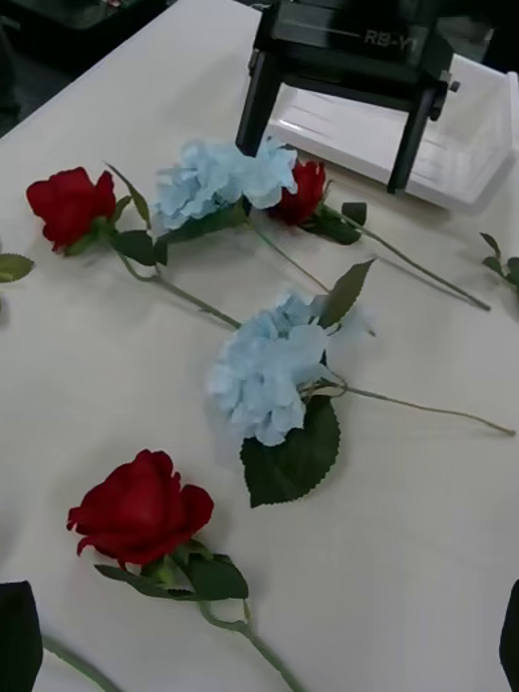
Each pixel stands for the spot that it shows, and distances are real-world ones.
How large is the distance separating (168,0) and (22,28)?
0.749m

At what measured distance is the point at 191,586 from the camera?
1.243 ft

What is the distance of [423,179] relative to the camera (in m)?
0.706

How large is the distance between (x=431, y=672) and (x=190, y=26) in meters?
0.974

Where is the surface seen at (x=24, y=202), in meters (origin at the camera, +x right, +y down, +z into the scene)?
(-0.252, -0.155, 0.563)

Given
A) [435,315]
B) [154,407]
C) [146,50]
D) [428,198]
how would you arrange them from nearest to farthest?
[154,407] < [435,315] < [428,198] < [146,50]

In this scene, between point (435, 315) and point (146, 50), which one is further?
point (146, 50)

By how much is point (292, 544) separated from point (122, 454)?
156mm

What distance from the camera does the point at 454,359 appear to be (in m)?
0.576

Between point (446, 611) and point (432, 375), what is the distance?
0.233 m

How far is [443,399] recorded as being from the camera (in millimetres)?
539

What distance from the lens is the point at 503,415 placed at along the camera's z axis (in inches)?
21.51

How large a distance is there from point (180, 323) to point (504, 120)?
1.884 ft

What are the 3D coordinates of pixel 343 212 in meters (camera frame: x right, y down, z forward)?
(0.106, -0.168, 0.652)

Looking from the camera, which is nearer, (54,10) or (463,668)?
(463,668)

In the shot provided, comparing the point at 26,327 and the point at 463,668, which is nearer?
the point at 463,668

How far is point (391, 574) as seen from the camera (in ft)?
1.385

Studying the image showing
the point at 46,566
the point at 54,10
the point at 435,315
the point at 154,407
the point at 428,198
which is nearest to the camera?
the point at 46,566

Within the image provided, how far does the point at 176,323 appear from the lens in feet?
1.698

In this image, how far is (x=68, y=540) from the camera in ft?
1.259

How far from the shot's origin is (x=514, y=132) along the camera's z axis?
694 millimetres

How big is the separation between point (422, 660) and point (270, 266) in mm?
402

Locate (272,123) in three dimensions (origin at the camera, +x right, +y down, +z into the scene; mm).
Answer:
(18, -303, 704)
